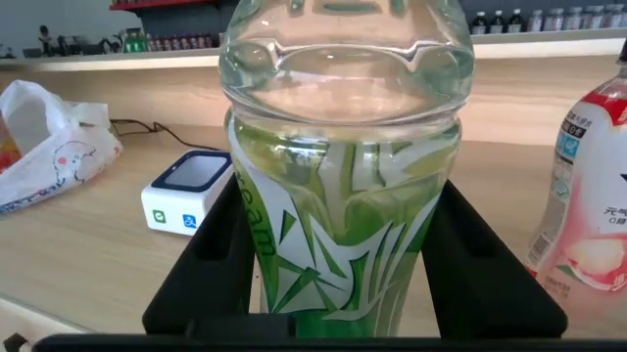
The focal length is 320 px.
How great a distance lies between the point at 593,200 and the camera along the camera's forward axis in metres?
0.21

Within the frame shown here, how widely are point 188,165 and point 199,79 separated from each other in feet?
1.23

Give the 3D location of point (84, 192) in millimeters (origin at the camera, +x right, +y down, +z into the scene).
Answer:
(-381, 25, 533)

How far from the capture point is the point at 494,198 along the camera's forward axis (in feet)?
1.41

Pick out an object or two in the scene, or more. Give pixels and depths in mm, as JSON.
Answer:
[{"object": "pink-labelled bottle", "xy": [583, 226], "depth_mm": 225}]

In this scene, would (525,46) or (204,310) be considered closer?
(204,310)

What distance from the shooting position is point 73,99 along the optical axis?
0.92m

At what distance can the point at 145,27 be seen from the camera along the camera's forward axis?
8.617ft

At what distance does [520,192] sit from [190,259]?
1.576 feet

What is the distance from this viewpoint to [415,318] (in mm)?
277

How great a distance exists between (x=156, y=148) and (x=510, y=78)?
0.68 meters

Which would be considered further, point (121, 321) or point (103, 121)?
point (103, 121)

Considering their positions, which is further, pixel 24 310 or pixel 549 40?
pixel 549 40

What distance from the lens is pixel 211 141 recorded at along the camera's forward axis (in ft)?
2.27

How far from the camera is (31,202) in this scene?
0.49m

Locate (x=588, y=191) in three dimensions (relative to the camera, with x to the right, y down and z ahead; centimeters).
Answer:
(18.6, 0.9, 21.3)

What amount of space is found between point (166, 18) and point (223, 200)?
2.96 metres

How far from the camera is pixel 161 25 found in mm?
2570
